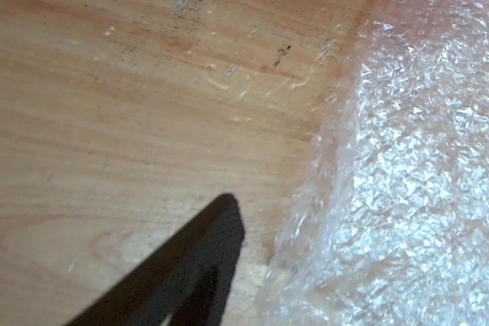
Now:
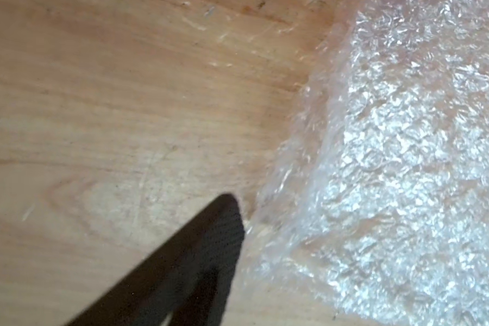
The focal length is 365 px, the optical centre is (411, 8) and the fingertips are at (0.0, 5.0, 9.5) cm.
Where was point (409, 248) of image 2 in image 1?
[420, 289]
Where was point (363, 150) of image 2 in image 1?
[372, 193]
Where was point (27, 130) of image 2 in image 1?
[76, 187]
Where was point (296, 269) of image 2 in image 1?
[312, 312]
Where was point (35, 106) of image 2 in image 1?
[82, 165]
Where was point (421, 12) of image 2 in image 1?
[420, 61]
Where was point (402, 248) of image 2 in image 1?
[413, 290]
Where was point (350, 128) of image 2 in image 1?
[359, 173]
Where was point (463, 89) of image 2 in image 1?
[464, 131]
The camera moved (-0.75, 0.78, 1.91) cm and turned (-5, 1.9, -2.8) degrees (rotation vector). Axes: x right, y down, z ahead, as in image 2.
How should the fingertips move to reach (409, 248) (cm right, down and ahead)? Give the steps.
In image 1: (420, 289)
Lens distortion: small
Corrected for the turn = (420, 289) rotated by (5, -1.9, 2.8) degrees = (396, 241)
Shift in x = 396 - 409 = -13 px
Pixels from centre = 396 - 411 = -15 px
Depth = (focal length * move right - pixels from centre * move ahead) / shift = (365 * (-0.75) - (-15) * 1.91) / (-13) = (-273.75 - (-28.65)) / (-13) = -245.1 / (-13) = 18.9 cm
Right of the camera: about -0.1 cm
Down from the camera: about 11.7 cm
Offset = (right, down, depth) - fingertips = (-0.1, 11.7, 18.9) - (0.0, 5.0, 9.5) = (-0.1, 6.7, 9.4) cm
Is that point where the fingertips would close? no
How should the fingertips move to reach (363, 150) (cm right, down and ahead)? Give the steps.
In image 1: (372, 193)
Lens distortion: small
Corrected for the turn = (372, 193) rotated by (5, -1.9, 2.8) degrees = (354, 153)
Shift in x = 354 - 363 = -9 px, too small to triangulate
Depth: about 17.6 cm
Right of the camera: about -2.3 cm
Down from the camera: about 6.4 cm
Offset = (right, down, depth) - fingertips = (-2.3, 6.4, 17.6) - (0.0, 5.0, 9.5) = (-2.3, 1.4, 8.1) cm
Is that point where the fingertips would close? no
